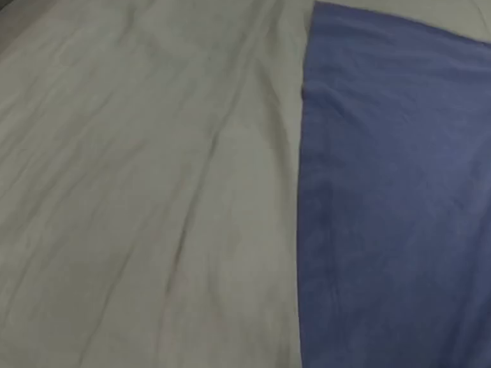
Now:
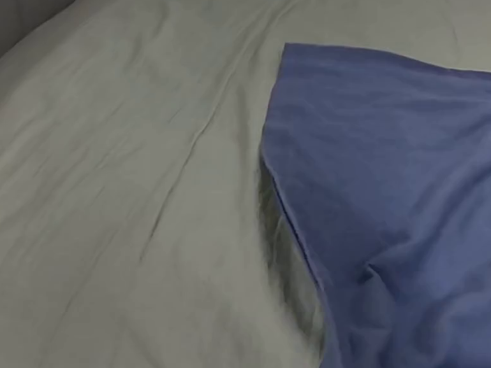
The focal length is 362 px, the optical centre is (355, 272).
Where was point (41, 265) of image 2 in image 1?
[38, 299]
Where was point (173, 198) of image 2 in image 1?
[195, 209]
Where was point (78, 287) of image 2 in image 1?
[89, 330]
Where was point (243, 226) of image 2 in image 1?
[287, 247]
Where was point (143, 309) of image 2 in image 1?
[176, 359]
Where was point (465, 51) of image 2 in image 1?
out of view
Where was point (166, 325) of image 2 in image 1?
out of view
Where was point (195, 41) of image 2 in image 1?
[199, 10]
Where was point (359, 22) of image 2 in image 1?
out of view
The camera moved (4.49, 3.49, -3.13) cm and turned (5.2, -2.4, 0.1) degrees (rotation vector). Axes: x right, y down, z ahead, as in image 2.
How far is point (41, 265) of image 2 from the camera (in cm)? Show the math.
Match in image 1: (38, 299)
Lens distortion: too large to triangulate
Estimated depth ~ 19.0 cm
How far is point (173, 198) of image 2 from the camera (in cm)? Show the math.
Match in image 1: (195, 209)
Lens distortion: too large to triangulate
Estimated depth ~ 23.7 cm
